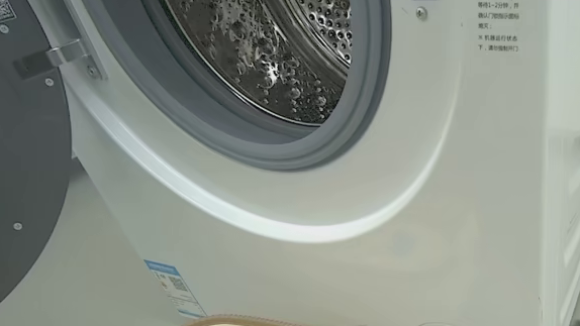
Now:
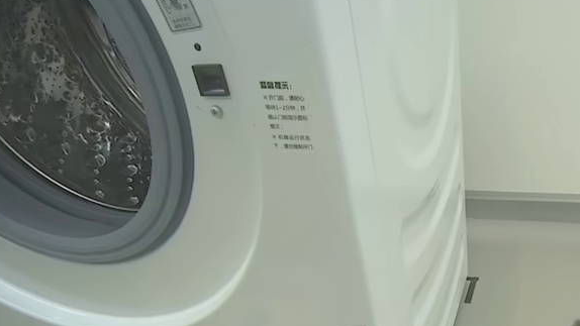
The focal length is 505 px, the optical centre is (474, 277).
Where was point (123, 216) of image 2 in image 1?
[301, 129]
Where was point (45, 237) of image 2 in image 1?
[235, 143]
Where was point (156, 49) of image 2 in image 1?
out of view
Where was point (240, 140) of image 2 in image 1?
[438, 45]
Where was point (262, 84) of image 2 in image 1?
out of view
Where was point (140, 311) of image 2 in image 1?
[313, 219]
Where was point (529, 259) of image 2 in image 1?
out of view
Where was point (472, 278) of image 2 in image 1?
out of view
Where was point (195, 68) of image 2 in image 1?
out of view
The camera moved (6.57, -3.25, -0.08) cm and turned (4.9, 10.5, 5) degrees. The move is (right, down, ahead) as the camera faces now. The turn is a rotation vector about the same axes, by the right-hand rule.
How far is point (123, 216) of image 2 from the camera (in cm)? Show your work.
In image 1: (301, 129)
Lens distortion: too large to triangulate
Depth ≈ 46.7 cm
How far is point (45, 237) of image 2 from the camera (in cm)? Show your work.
In image 1: (235, 143)
Lens distortion: too large to triangulate
Depth ≈ 47.5 cm
